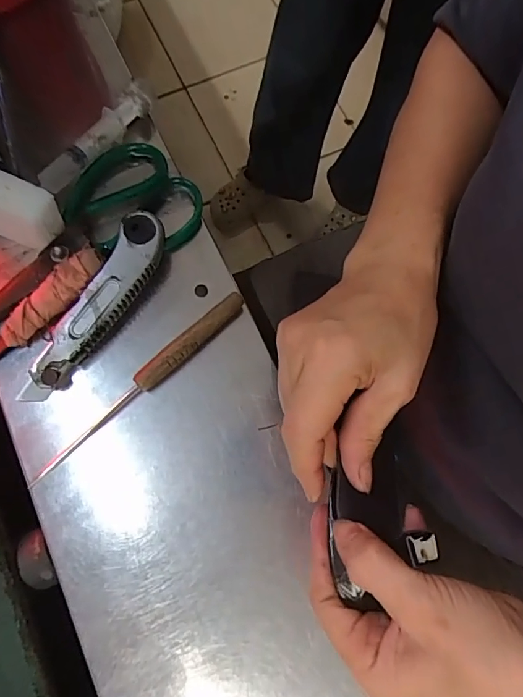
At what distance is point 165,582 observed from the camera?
30.5 centimetres

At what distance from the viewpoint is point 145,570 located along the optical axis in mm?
307

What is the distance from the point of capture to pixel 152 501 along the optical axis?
31.8 centimetres

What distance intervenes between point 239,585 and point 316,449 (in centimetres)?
14.6

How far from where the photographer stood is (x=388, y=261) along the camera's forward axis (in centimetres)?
25.0

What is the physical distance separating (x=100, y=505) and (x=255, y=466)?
111 mm

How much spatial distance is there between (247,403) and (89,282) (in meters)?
0.15

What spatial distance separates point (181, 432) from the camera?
0.33 metres

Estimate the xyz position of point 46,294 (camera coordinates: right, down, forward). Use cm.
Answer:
(-15.8, -4.0, 33.6)

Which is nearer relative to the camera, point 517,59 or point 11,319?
point 517,59

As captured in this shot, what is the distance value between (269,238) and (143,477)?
111.3 centimetres

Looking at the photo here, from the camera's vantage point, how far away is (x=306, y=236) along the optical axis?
1.37 meters

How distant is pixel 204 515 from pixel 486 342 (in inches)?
8.43

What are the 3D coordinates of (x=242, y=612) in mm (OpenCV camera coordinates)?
(-12, 175, 302)

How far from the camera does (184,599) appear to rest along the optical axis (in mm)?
303

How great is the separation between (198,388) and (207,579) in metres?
0.13

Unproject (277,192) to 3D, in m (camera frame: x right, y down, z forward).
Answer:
(0.040, -0.398, 1.164)

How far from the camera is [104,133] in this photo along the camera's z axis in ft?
1.23

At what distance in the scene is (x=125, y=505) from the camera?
31.7cm

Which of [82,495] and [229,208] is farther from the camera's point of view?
[229,208]

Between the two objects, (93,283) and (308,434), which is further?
(93,283)

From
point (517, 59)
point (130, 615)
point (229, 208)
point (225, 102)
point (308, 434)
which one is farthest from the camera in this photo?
point (225, 102)

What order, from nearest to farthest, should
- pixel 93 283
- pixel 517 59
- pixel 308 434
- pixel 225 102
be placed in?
pixel 308 434, pixel 517 59, pixel 93 283, pixel 225 102
